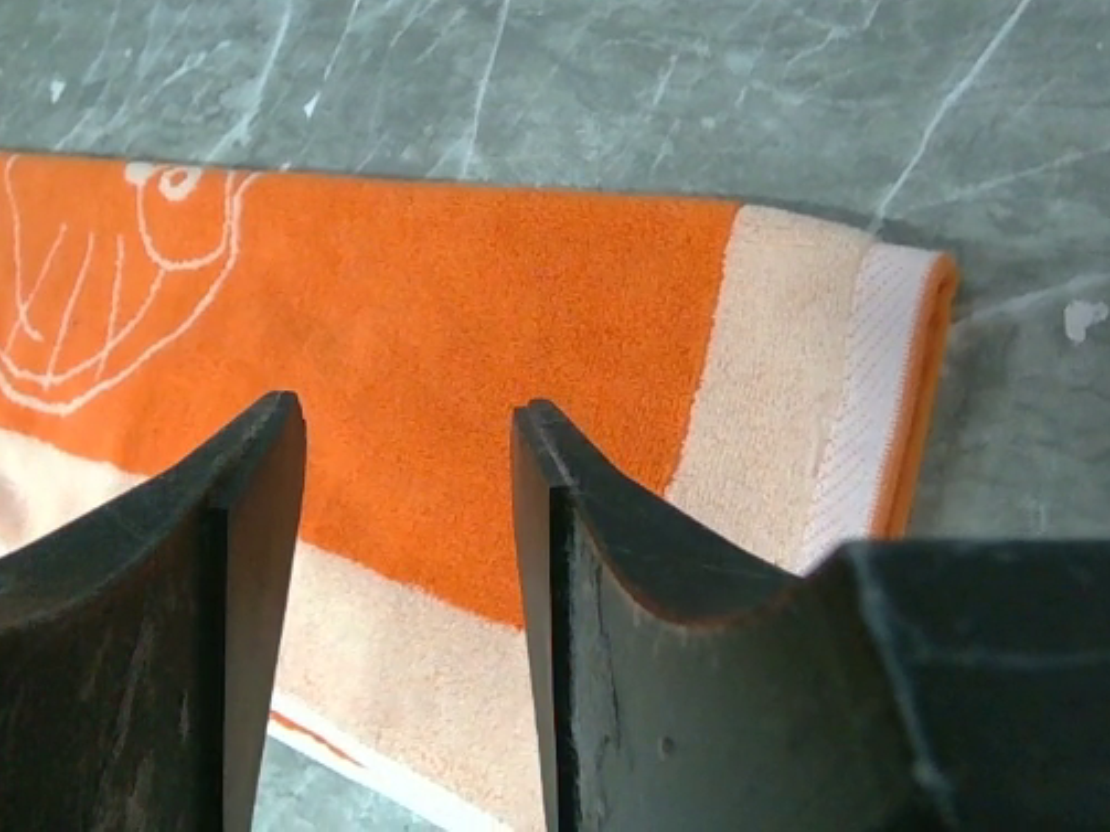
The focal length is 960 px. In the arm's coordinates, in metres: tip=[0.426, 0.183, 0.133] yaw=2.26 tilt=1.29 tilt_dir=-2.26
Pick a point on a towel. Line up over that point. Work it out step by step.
Towel: at (1, 318)
Spot straight below the gripper: (677, 510)
Offset right in the picture ≈ -0.306 m
Offset up in the picture ≈ 0.107 m
Picture right, in the arm's axes = (cos(yaw), sin(yaw)) = (cos(2.26), sin(2.26)) = (-0.636, 0.772)
Picture up, in the arm's axes = (-sin(yaw), cos(yaw)) = (-0.772, -0.636)
Move = offset right · picture right + offset up · picture up = -0.306 · (-0.636, 0.772) + 0.107 · (-0.772, -0.636) = (0.112, -0.304) m
Goal = tip + move = (0.426, 0.183) + (0.112, -0.304) = (0.538, -0.121) m
Length of the move = √(0.112² + (-0.304)²) = 0.324 m
Already lined up (within 0.02 m)? 0.324 ≥ 0.02, so no
